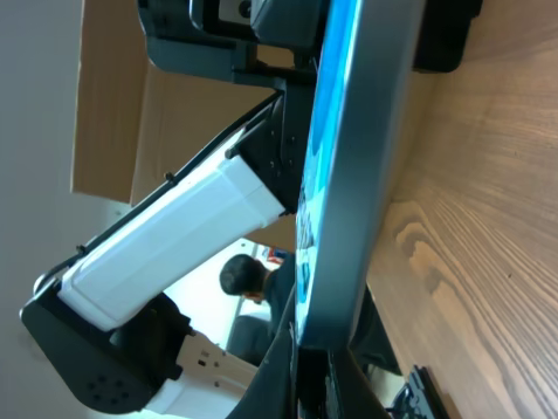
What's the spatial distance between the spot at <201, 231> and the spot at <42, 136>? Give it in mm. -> 3112 millimeters
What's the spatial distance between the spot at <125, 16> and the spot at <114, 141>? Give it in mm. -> 272 millimeters
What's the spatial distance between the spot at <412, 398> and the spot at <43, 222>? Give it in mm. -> 3207 millimeters
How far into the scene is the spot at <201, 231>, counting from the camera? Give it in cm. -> 26 centimeters
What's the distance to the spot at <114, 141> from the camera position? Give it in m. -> 0.92 meters
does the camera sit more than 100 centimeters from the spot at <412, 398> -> No
